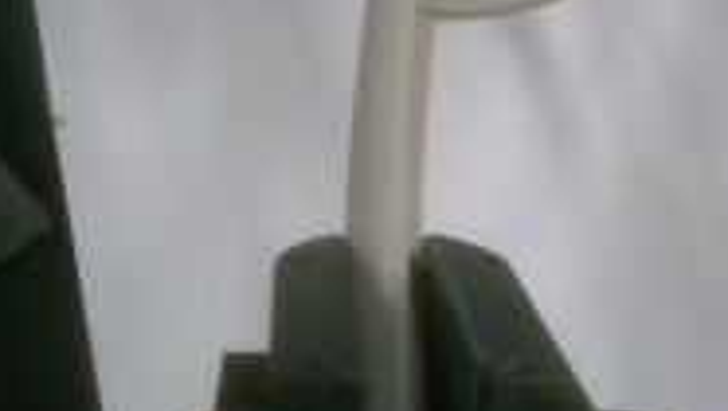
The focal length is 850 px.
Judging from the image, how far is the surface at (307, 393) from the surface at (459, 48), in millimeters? ~178 millimeters.
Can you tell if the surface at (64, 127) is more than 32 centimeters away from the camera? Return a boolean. False
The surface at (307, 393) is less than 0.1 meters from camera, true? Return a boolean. True
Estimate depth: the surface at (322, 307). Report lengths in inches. ~3.2 inches.
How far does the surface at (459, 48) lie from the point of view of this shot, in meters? ~0.235 meters.
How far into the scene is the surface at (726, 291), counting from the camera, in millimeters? ~206 millimeters.
